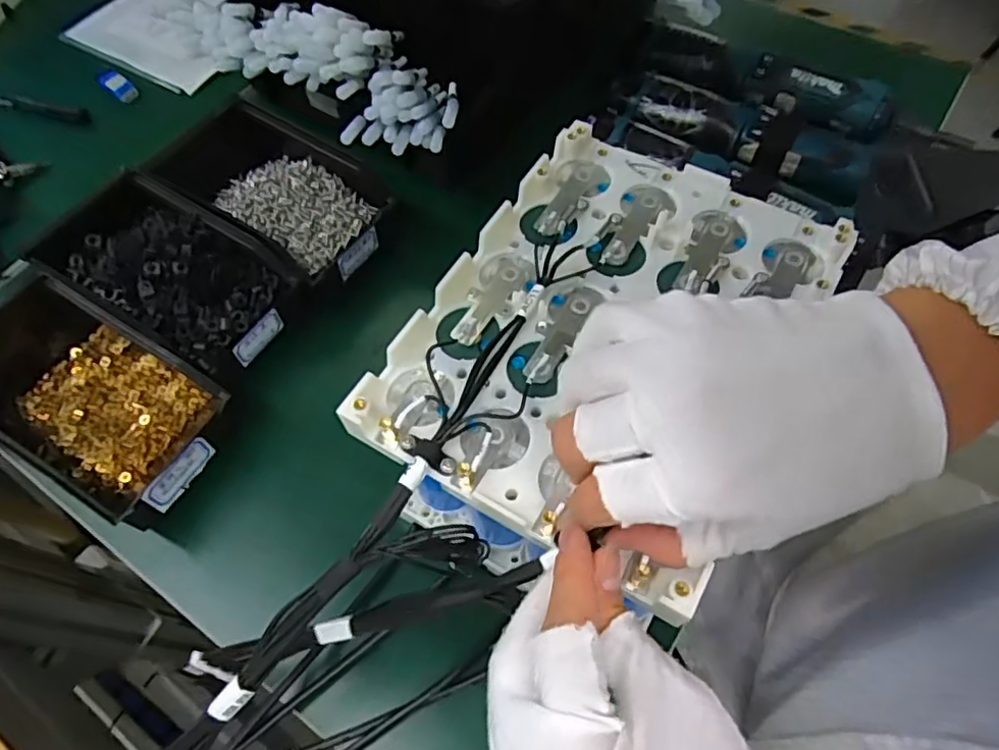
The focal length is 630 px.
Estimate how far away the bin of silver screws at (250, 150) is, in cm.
51.6
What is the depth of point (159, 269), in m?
0.444
